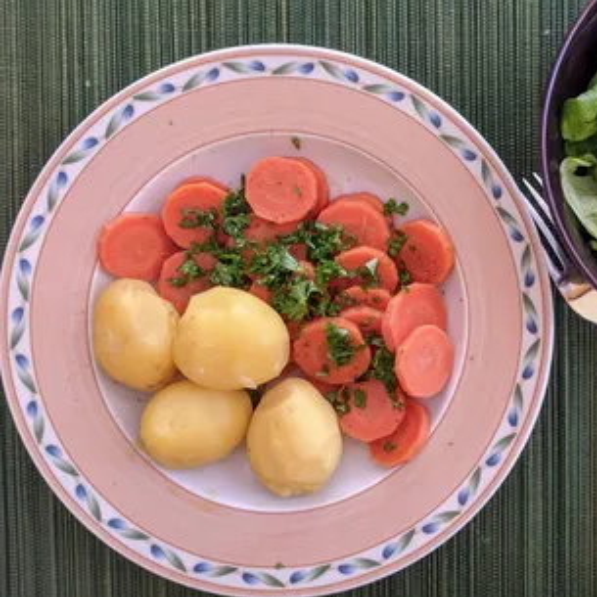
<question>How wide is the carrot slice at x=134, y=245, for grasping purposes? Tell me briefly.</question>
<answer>My estimate is 1.1 inches.</answer>
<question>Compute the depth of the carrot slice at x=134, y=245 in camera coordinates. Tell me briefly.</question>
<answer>Around 23.6 inches.</answer>
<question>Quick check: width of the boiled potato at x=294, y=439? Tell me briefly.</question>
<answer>Just about 1.5 inches.</answer>
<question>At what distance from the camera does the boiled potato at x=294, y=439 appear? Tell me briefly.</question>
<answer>Approximately 22.6 inches.</answer>
